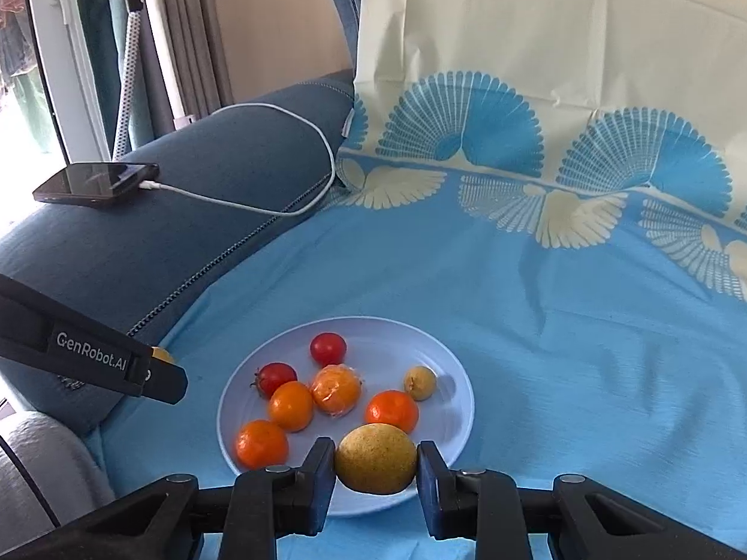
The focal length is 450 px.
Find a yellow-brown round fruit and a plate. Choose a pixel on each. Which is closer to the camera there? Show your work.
Yellow-brown round fruit: pixel (376, 458), depth: about 12.5 cm
Plate: pixel (382, 347), depth: about 40.1 cm
Depths: 12.5 < 40.1
Closer to the camera: yellow-brown round fruit
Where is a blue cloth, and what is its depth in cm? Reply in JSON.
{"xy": [705, 404], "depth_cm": 32.4}
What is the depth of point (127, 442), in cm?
34.6
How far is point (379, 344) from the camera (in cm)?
40.3
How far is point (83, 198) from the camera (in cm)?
35.9
